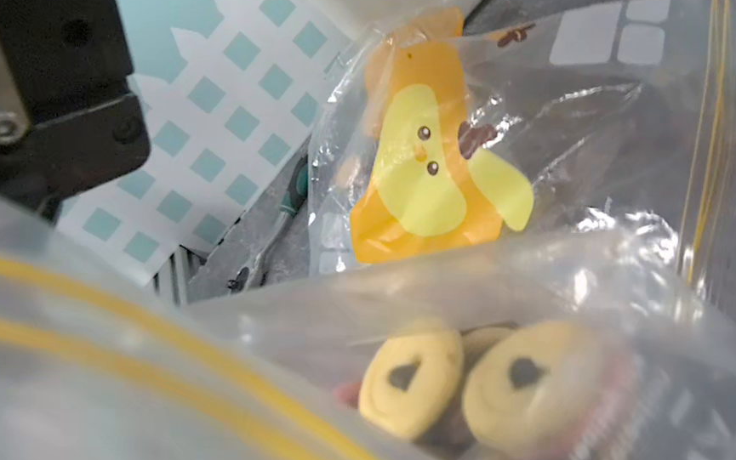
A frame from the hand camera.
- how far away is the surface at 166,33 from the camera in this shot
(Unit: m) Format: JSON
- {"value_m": 0.60}
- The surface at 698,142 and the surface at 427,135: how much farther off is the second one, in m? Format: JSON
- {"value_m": 0.08}
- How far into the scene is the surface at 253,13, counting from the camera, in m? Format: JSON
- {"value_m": 0.62}
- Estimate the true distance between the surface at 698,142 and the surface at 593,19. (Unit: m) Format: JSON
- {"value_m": 0.09}
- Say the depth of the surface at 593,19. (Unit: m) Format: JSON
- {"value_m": 0.29}
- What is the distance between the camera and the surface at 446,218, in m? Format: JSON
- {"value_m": 0.32}
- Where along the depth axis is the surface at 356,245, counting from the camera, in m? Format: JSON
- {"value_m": 0.35}
